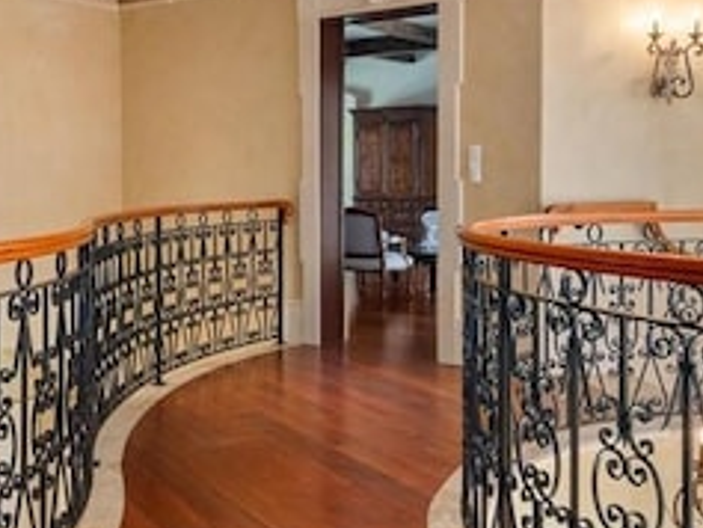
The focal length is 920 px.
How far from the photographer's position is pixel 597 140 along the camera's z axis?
589 centimetres

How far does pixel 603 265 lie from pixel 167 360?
358 centimetres

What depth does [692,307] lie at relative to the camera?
16.7 feet

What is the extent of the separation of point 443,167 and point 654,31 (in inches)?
57.7

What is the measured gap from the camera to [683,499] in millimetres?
2512

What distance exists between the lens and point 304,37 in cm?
657

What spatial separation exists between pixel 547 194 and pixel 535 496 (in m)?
3.13

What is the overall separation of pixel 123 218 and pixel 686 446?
9.66 feet

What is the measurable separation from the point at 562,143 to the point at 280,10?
2.29 meters

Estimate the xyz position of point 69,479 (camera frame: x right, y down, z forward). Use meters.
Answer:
(-1.08, 0.82, 3.41)

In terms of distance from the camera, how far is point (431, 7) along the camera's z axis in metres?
6.15

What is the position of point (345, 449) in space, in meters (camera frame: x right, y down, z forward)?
(-0.05, 0.84, 4.30)

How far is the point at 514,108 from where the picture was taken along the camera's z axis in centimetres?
585

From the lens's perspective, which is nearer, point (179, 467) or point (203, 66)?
point (179, 467)

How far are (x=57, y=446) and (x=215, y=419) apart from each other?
60.0 inches

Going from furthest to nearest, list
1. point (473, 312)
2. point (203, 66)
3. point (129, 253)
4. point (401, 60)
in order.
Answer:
1. point (401, 60)
2. point (203, 66)
3. point (129, 253)
4. point (473, 312)

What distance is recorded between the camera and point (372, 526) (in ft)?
11.4

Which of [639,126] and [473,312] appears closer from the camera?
[473,312]

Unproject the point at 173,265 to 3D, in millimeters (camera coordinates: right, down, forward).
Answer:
(-1145, 8, 5755)

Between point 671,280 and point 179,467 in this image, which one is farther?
point 179,467

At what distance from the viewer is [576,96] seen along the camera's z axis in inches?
229

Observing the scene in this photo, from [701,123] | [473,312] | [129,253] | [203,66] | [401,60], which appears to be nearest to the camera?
[473,312]

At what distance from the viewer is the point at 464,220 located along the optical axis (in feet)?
20.1
